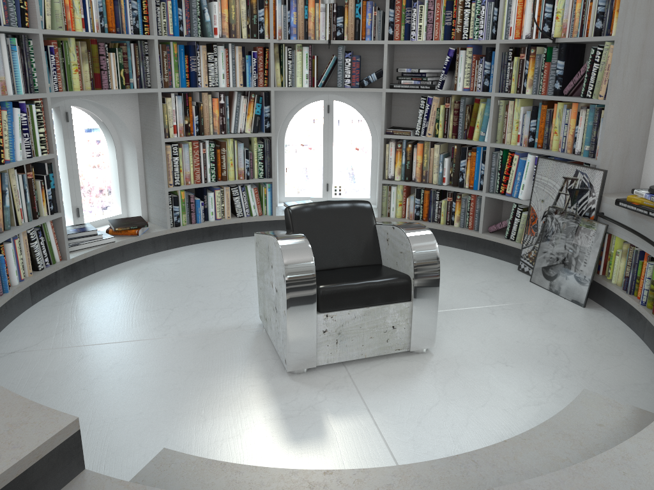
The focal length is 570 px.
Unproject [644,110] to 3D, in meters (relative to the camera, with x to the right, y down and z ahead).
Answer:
(2.00, -0.74, 3.57)

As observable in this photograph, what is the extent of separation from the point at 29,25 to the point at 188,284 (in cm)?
189

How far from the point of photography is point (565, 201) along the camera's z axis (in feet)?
12.6

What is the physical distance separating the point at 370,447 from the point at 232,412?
0.63 meters

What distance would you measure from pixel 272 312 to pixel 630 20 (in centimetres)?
272

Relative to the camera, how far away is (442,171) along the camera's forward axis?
184 inches

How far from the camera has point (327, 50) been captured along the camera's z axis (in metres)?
4.96

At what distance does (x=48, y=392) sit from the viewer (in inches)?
104

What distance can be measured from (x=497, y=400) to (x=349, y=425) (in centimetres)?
72

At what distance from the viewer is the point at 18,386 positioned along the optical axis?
8.76 feet

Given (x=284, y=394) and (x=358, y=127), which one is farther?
(x=358, y=127)

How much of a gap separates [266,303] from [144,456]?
108cm

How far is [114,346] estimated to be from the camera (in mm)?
3060

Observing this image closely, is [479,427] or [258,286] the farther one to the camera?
[258,286]

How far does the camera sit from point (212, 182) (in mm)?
4751

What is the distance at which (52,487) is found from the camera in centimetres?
153

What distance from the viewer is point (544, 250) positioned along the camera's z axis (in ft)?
12.9

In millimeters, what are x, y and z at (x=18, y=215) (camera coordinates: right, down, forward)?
(-1872, -77, 3432)

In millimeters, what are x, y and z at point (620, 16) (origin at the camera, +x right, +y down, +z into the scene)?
(1739, -1256, 3355)

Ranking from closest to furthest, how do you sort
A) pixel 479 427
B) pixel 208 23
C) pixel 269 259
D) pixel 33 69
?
pixel 479 427 < pixel 269 259 < pixel 33 69 < pixel 208 23

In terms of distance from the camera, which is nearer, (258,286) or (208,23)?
(258,286)

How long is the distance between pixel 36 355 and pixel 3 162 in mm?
1128

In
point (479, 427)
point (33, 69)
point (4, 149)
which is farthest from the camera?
point (33, 69)
